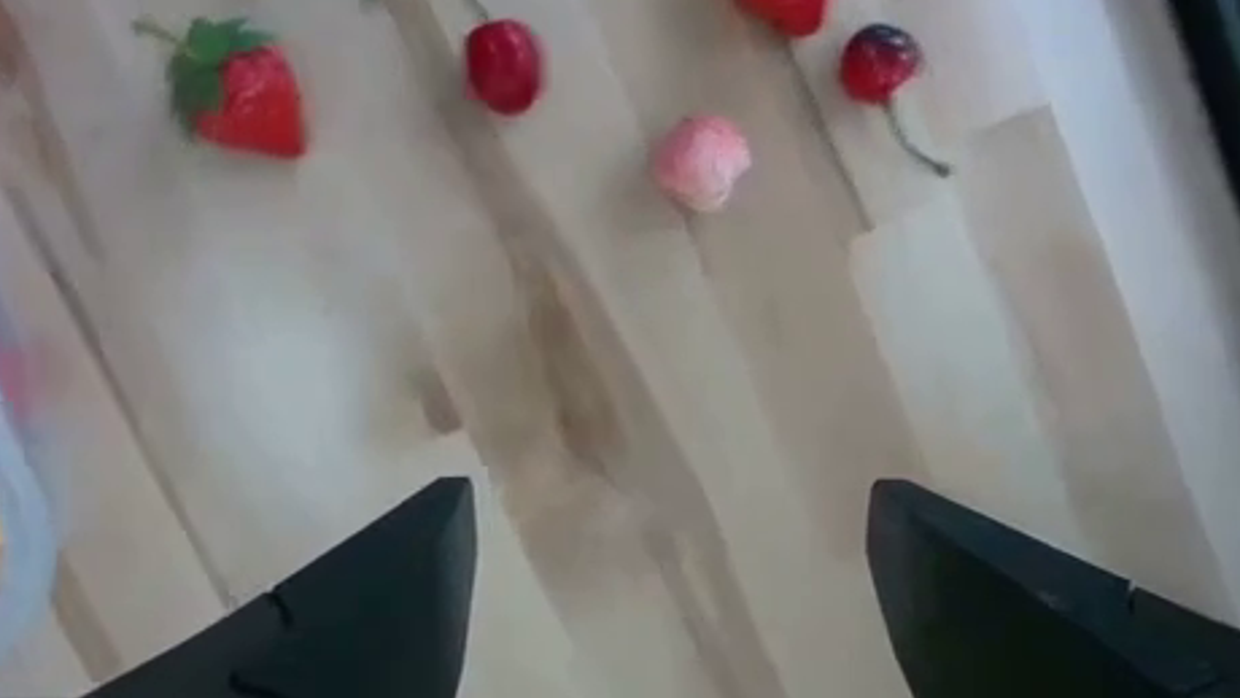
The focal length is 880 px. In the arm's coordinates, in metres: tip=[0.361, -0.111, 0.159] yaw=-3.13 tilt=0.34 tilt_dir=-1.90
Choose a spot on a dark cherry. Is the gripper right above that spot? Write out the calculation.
Dark cherry: pixel (880, 63)
Spot straight below the gripper: (585, 405)
Error right in the picture: about 0.088 m
Error up in the picture: about 0.104 m
Picture right, in the arm's axes = (cos(yaw), sin(yaw)) = (cos(-3.13), sin(-3.13)) = (-1.000, -0.012)
Picture up, in the arm's axes = (-sin(yaw), cos(yaw)) = (0.012, -1.000)
Move = error right * picture right + error up * picture up = 0.088 * (-1.000, -0.012) + 0.104 * (0.012, -1.000) = (-0.087, -0.105) m
New position = tip + move = (0.361, -0.111) + (-0.087, -0.105) = (0.274, -0.216) m
Distance to move = sqrt((-0.087)^2 + (-0.105)^2) = 0.136 m
Lined up (within 0.02 m)? 0.136 >= 0.02, so no
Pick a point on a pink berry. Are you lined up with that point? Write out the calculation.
Pink berry: pixel (702, 160)
Spot straight below the gripper: (585, 405)
Error right in the picture: about 0.032 m
Error up in the picture: about 0.072 m
Picture right, in the arm's axes = (cos(yaw), sin(yaw)) = (cos(-3.13), sin(-3.13)) = (-1.000, -0.012)
Picture up, in the arm's axes = (-sin(yaw), cos(yaw)) = (0.012, -1.000)
Move = error right * picture right + error up * picture up = 0.032 * (-1.000, -0.012) + 0.072 * (0.012, -1.000) = (-0.031, -0.072) m
New position = tip + move = (0.361, -0.111) + (-0.031, -0.072) = (0.330, -0.183) m
Distance to move = sqrt((-0.031)^2 + (-0.072)^2) = 0.078 m
Lined up (within 0.02 m)? 0.078 >= 0.02, so no
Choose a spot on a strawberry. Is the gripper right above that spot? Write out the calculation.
Strawberry: pixel (246, 92)
Spot straight below the gripper: (585, 405)
Error right in the picture: about -0.091 m
Error up in the picture: about 0.085 m
Picture right, in the arm's axes = (cos(yaw), sin(yaw)) = (cos(-3.13), sin(-3.13)) = (-1.000, -0.012)
Picture up, in the arm's axes = (-sin(yaw), cos(yaw)) = (0.012, -1.000)
Move = error right * picture right + error up * picture up = -0.091 * (-1.000, -0.012) + 0.085 * (0.012, -1.000) = (0.092, -0.084) m
New position = tip + move = (0.361, -0.111) + (0.092, -0.084) = (0.453, -0.195) m
Distance to move = sqrt(0.092^2 + (-0.084)^2) = 0.125 m
Lined up (within 0.02 m)? 0.125 >= 0.02, so no
